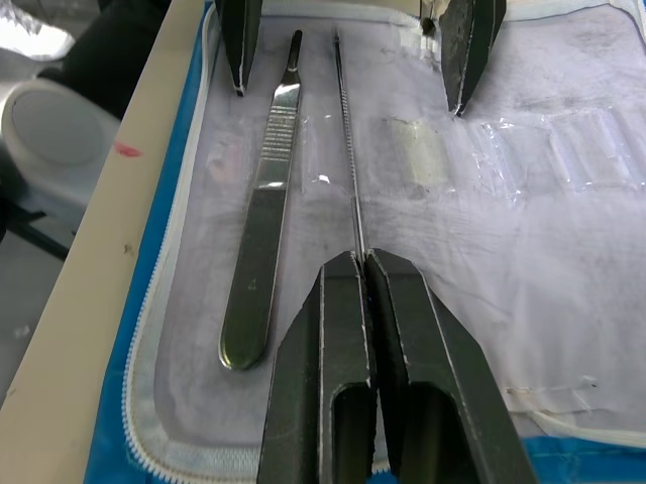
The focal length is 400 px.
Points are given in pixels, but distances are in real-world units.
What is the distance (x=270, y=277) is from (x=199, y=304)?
0.062 feet

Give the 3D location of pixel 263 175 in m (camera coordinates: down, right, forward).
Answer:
(-0.019, -0.018, 0.120)

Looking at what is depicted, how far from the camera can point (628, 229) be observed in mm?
115

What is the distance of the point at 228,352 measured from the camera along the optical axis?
0.295 feet

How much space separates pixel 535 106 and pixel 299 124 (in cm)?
8.9

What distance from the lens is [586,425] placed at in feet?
0.285

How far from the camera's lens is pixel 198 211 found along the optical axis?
0.372 feet

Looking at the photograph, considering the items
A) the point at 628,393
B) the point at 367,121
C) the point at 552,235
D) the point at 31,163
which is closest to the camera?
the point at 628,393

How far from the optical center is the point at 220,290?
10.1 cm

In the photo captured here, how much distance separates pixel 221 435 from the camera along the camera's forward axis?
8.4cm

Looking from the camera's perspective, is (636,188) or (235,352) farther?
(636,188)

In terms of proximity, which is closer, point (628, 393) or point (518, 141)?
point (628, 393)

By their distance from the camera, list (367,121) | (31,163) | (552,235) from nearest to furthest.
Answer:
1. (552,235)
2. (367,121)
3. (31,163)

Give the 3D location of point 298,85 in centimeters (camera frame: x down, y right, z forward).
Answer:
(-5.6, -0.9, 14.3)

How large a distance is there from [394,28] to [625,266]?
0.409ft

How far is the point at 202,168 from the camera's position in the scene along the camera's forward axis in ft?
0.398

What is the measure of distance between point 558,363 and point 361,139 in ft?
0.285

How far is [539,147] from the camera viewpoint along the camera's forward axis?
0.437ft

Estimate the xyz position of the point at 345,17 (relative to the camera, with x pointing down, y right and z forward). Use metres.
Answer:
(-0.093, 0.010, 0.164)

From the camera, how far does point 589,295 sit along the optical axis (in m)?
0.104

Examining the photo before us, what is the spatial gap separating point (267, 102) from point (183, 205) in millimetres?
51

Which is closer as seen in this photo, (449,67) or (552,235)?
(552,235)
